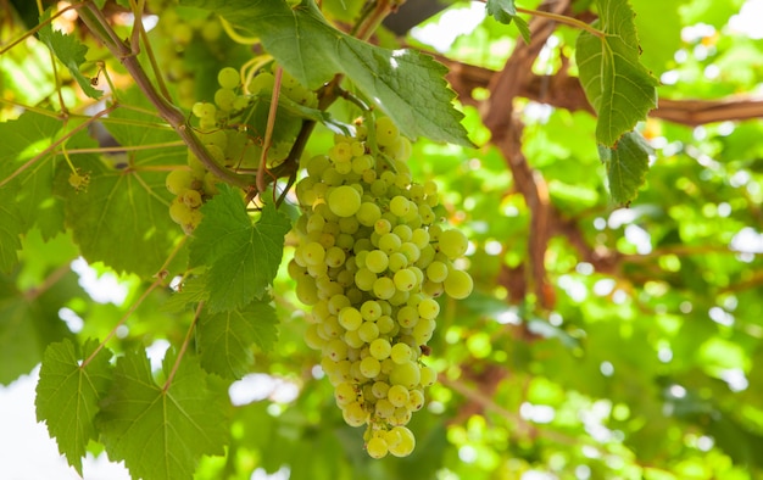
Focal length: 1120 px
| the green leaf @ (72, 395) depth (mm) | 757 |
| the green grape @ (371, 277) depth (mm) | 658 |
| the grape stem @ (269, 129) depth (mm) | 670 |
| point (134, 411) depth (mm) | 776 |
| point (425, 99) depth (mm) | 618 |
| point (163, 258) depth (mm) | 847 |
